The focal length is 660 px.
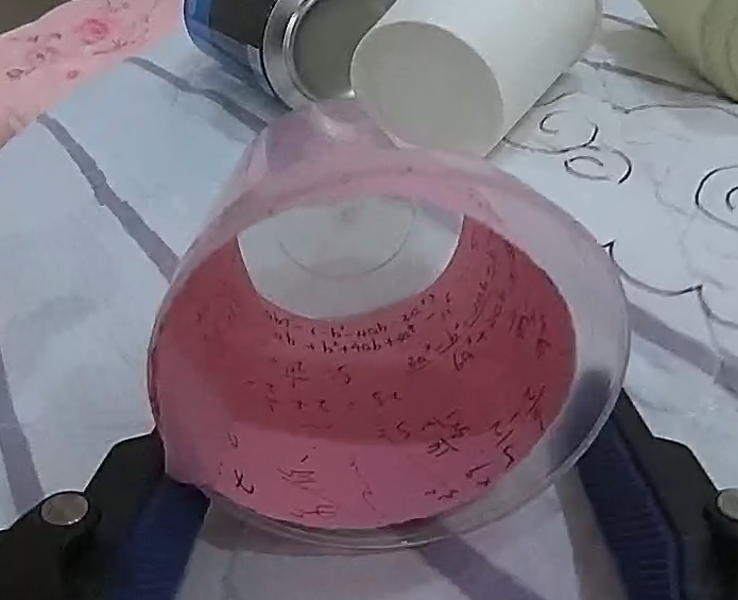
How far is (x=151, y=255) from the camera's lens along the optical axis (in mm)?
188

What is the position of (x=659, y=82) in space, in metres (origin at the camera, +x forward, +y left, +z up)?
(0.231, -0.115, 0.084)

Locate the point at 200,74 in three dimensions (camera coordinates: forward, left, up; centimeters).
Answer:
(31.8, 8.9, 11.4)

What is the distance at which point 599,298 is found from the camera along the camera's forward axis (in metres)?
0.084

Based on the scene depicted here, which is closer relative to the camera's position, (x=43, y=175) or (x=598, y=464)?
(x=598, y=464)

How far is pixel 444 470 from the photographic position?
10.1 centimetres

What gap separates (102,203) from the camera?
22.1cm

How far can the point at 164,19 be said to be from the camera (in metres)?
1.100

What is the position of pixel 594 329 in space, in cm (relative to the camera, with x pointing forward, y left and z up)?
(8.6, -3.1, -0.5)

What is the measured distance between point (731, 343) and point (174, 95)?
27.1 centimetres

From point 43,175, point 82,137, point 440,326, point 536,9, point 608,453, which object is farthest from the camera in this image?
point 82,137

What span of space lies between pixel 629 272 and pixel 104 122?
0.814 feet

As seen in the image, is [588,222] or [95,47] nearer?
[588,222]

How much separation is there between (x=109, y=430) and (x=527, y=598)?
0.091 m

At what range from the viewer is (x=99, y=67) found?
907 millimetres

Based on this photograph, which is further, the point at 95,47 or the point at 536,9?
the point at 95,47

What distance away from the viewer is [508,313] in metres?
0.109

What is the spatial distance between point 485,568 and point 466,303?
47mm

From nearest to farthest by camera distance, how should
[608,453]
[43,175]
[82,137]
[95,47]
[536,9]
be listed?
[608,453], [536,9], [43,175], [82,137], [95,47]

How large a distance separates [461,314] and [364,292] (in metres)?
0.021

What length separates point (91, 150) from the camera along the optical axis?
266 millimetres

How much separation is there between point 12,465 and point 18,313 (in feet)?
0.203

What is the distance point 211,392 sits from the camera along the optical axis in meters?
0.104
